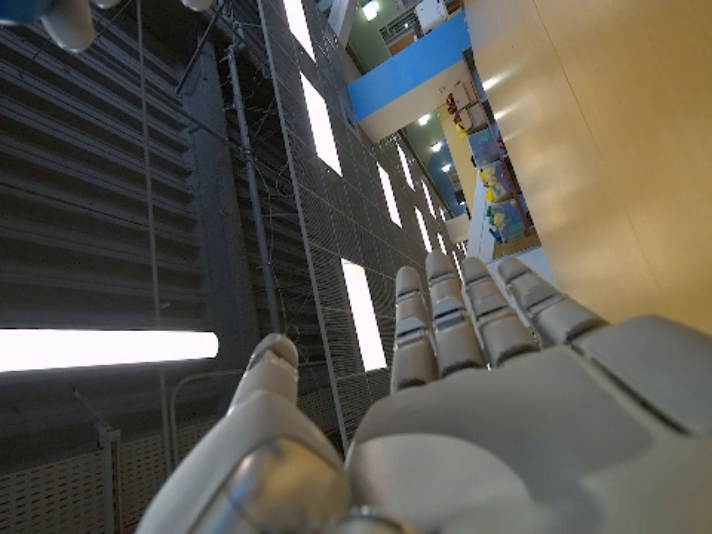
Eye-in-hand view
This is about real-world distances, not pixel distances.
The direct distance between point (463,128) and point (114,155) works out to 4.23 metres.
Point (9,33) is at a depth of 2.03 metres.
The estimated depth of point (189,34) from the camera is 3.38 metres.
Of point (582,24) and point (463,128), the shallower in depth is point (582,24).
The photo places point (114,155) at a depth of 2.28 metres.
